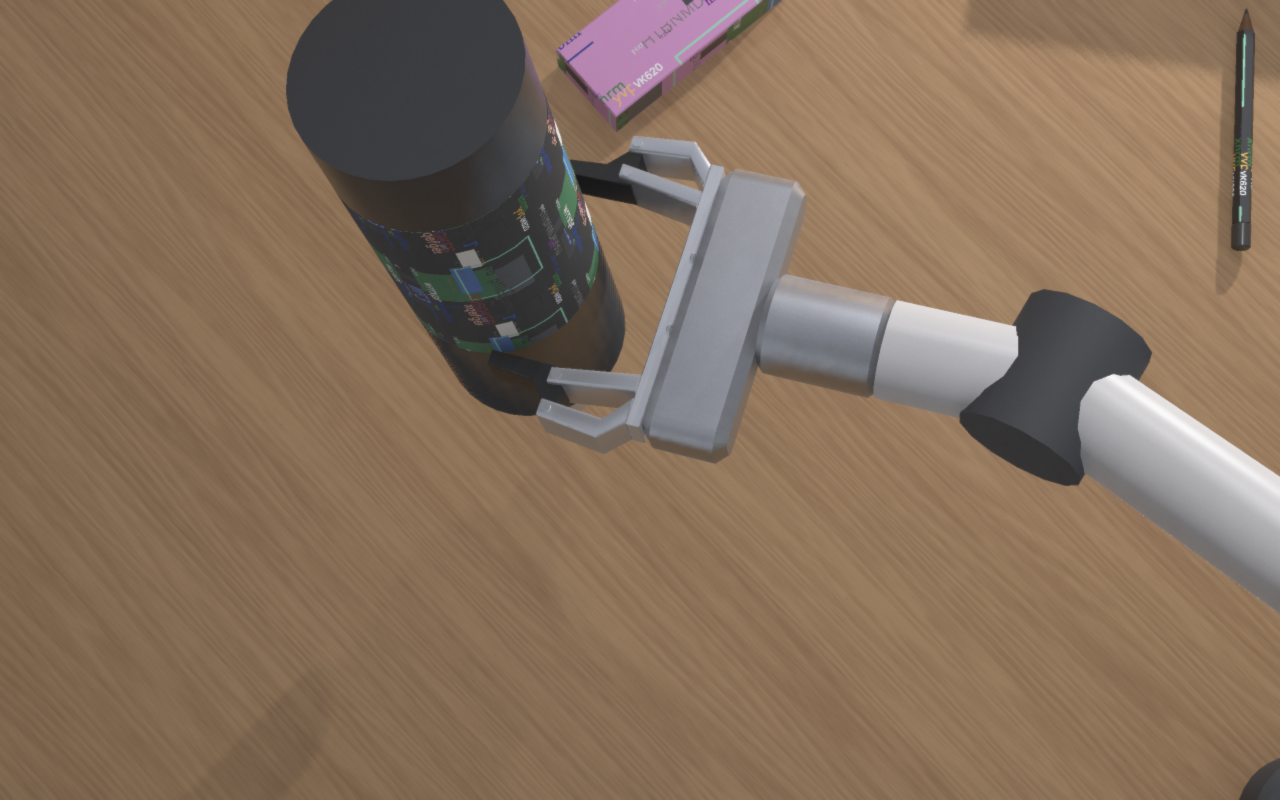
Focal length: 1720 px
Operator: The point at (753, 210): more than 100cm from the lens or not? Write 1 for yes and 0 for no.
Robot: 0
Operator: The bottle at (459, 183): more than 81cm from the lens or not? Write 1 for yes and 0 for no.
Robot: 0
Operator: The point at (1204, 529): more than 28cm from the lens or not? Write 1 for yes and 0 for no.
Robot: 1
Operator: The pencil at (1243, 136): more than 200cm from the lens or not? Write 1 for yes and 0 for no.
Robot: 0
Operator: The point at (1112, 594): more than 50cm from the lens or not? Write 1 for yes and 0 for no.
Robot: 1
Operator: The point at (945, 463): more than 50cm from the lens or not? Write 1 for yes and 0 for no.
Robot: 1
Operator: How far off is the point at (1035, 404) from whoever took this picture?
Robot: I'd estimate 67.0cm.
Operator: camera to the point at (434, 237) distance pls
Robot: It's roughly 63.9cm from the lens.
